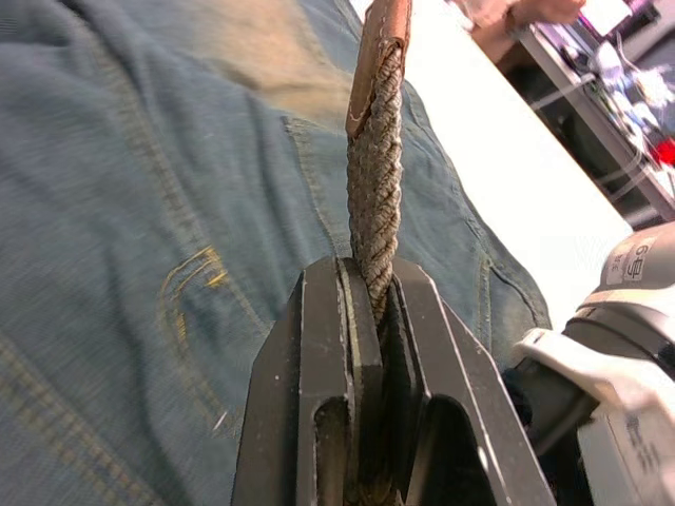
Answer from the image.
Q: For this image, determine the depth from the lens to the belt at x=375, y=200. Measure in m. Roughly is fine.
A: ~0.08 m
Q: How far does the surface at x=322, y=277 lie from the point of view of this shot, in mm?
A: ~75 mm
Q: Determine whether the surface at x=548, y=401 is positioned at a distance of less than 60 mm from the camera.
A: nope
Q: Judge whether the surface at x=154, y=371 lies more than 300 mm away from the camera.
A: nope
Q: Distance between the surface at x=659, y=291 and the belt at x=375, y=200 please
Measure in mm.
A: ~147 mm
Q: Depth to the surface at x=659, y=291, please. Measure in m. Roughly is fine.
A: ~0.16 m
